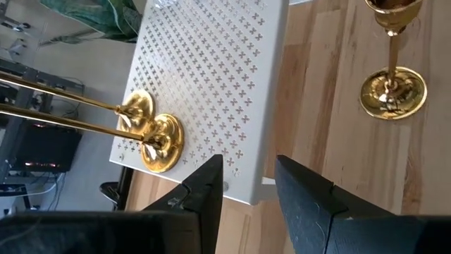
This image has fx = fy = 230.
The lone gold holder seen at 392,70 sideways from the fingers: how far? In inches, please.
For the fingers to line up with the lone gold holder seen at 392,70, the hand should shift 6 inches right.
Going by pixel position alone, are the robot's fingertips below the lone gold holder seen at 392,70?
Yes.
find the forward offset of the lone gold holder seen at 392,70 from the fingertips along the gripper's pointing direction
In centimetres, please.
Only counting the approach direction, the lone gold holder seen at 392,70 is forward of the fingertip plane by 13 centimetres.
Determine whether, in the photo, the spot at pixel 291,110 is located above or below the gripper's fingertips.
In the photo, the spot at pixel 291,110 is above the gripper's fingertips.
